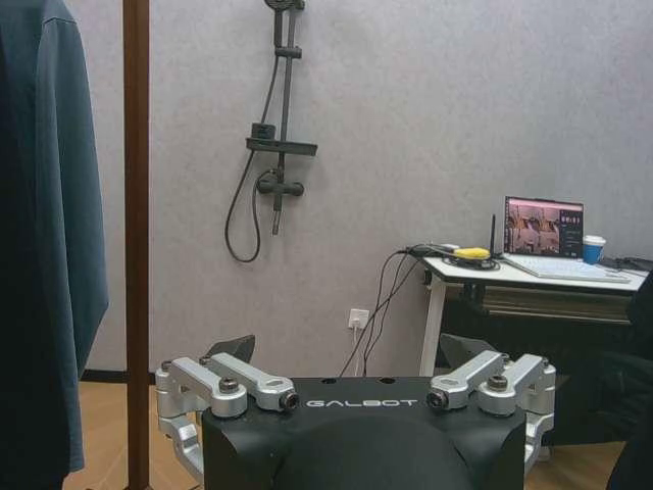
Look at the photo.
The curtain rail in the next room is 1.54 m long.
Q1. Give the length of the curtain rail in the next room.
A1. 1.54 m

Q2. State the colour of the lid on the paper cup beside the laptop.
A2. The lid on the cup is white.

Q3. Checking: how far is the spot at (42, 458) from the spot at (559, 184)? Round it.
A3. roughly 191 cm

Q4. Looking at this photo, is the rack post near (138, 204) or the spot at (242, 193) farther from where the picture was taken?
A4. the spot at (242, 193)

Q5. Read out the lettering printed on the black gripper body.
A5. GALBOT

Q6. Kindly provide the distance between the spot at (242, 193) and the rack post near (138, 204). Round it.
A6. roughly 79 cm

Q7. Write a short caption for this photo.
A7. A robot gripper faces a grey wall with a mounted shower set, beside hanging clothes and a desk with a laptop.

